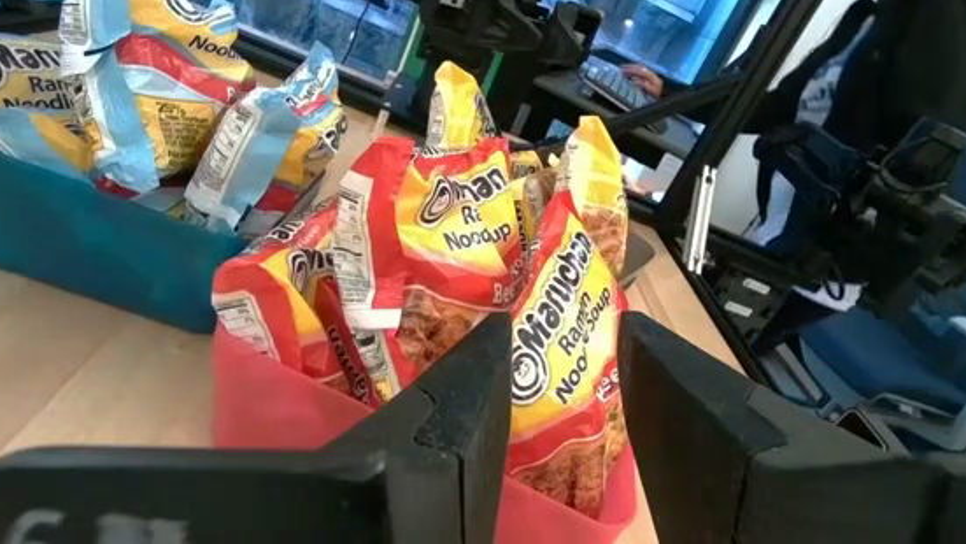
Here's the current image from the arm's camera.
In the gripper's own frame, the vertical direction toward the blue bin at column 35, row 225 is down.
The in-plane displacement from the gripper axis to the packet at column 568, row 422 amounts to 1.3 centimetres to the right and 9.1 centimetres down.
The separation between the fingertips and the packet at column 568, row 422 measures 12.9 centimetres.
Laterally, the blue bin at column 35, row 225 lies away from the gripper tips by 23.0 centimetres to the left.
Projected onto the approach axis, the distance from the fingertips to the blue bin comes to 14.8 centimetres.
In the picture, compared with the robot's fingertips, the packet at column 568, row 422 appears lower.
